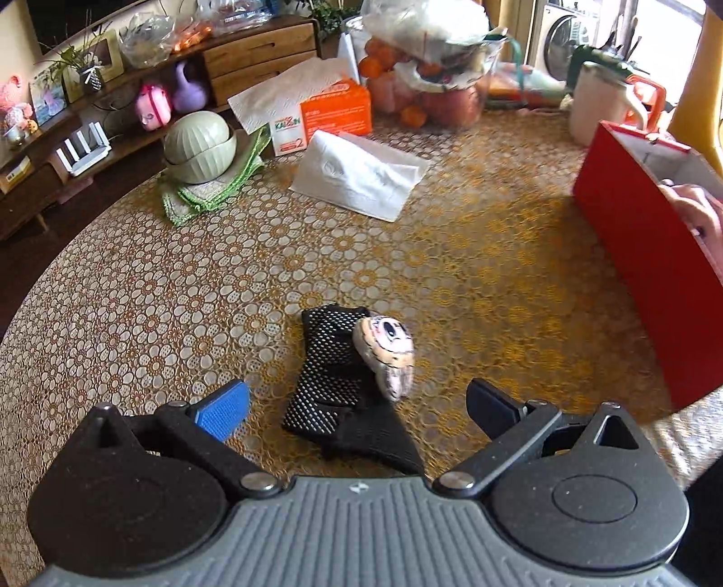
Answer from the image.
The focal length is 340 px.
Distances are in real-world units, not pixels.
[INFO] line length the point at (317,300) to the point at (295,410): 9.6 cm.
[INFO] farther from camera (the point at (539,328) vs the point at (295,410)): The point at (539,328).
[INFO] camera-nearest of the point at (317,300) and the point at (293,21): The point at (317,300).
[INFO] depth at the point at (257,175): 37.7 cm.
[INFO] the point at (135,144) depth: 119.9 cm.
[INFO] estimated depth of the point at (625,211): 24.5 cm.
